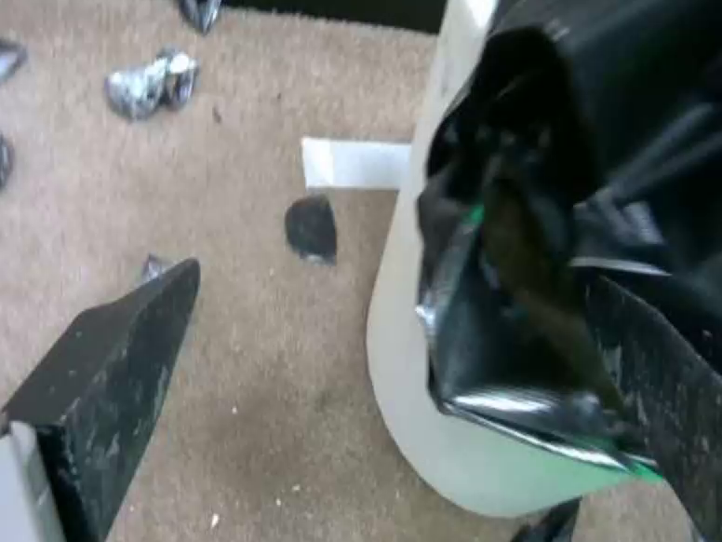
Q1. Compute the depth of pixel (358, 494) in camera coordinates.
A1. Pixel (358, 494) sits about 34.4 cm away.

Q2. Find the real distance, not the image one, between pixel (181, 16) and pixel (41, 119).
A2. roughly 17.8 cm

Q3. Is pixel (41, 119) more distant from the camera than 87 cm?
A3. No.

